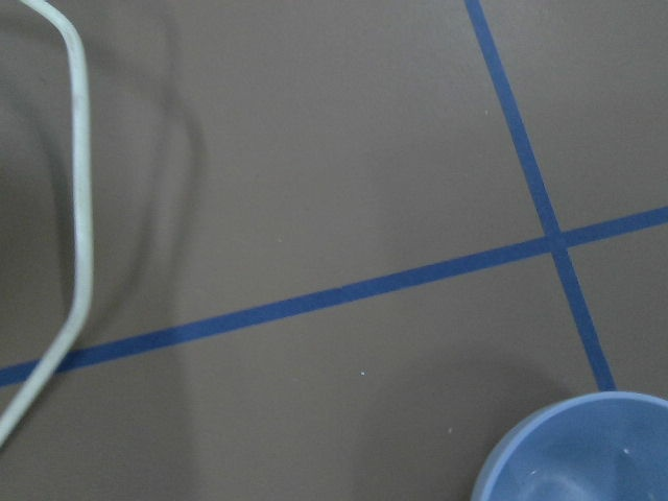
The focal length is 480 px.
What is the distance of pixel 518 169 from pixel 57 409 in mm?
306

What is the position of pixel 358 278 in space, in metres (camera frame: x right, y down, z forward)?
(0.015, 0.015, 0.289)

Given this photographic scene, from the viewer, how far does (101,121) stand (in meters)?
0.301

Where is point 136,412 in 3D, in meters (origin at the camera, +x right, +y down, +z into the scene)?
(-0.109, 0.088, 0.266)

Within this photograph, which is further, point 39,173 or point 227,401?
point 39,173

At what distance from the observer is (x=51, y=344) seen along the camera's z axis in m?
0.270

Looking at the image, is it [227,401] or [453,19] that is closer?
[227,401]

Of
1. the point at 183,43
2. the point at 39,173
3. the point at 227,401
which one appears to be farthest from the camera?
the point at 183,43

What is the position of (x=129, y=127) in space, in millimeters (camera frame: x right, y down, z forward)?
(-127, -78, 301)

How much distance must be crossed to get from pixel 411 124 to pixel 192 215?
0.150 meters

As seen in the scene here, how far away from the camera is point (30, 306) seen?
0.275 m

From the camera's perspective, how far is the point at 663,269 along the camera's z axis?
30.1 cm

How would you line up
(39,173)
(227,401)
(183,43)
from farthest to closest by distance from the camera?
(183,43) > (39,173) > (227,401)

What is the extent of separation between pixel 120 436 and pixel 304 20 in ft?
0.923

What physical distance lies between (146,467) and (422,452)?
151 mm

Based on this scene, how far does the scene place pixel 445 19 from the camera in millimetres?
333

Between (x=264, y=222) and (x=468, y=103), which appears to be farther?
(x=468, y=103)

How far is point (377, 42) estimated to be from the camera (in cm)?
32.6

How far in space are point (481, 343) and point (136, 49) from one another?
285mm

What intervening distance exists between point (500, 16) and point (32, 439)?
1.286 ft

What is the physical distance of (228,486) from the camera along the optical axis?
0.261 metres

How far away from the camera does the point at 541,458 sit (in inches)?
10.41

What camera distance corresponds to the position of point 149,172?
0.971 feet
